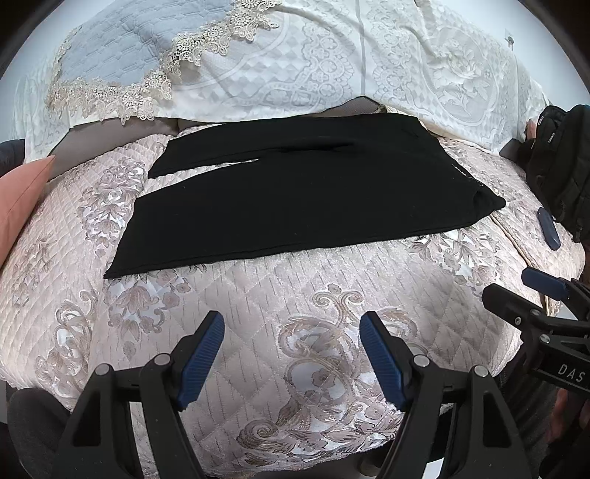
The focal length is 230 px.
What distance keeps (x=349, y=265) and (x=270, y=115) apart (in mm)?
431

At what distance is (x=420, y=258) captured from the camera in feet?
0.68

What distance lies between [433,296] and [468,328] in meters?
0.05

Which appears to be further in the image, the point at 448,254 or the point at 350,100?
the point at 350,100

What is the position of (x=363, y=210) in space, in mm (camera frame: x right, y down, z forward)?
(81, -49, 242)

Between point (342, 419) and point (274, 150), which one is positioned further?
point (274, 150)

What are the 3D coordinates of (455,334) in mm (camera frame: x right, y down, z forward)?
(150, 74, 158)

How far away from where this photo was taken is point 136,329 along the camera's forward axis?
0.507ft

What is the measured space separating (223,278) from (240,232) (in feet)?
0.17

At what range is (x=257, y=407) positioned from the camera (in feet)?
0.42

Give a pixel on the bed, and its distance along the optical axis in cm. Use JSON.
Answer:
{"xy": [257, 313], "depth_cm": 17.2}

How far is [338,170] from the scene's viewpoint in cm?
29.1

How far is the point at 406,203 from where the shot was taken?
251mm

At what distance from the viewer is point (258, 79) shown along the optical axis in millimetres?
398

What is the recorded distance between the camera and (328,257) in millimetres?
206

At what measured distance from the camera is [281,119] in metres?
0.45

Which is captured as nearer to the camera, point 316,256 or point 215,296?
point 215,296

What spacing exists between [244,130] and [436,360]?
47.9 cm
